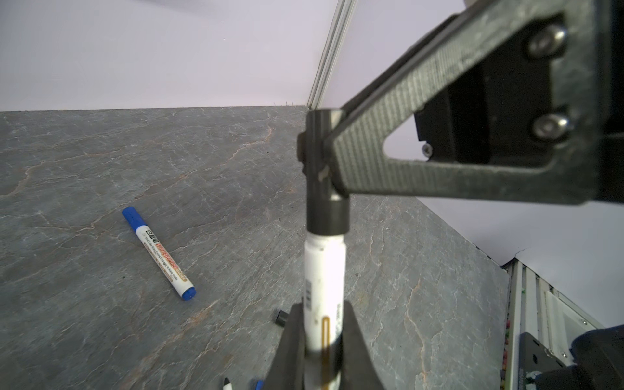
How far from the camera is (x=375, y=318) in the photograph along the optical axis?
0.296m

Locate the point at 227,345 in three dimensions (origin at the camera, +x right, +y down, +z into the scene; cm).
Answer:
(-8.9, 14.5, 22.0)

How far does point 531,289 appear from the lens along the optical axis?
471 millimetres

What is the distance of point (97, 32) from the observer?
1.152 ft

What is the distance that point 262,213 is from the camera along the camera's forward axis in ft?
1.164

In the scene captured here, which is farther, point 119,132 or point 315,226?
point 119,132

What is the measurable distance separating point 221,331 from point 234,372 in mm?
37

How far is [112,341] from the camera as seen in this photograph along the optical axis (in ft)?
0.638

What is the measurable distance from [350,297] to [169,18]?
0.548 meters

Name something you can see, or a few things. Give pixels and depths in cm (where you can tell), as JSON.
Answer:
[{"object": "black pen cap", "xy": [327, 216]}, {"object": "white pen", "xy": [324, 270], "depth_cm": 6.3}]

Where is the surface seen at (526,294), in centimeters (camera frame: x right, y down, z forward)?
(43.5, 19.8, 45.3)

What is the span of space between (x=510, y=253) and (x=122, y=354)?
73.0 cm

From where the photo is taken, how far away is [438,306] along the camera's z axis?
0.348m

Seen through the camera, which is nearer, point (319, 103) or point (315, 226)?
point (315, 226)

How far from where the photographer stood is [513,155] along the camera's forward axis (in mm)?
70

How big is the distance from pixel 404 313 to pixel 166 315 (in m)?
0.298

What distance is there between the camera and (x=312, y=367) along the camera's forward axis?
0.217 feet

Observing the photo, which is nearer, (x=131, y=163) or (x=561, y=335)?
(x=131, y=163)
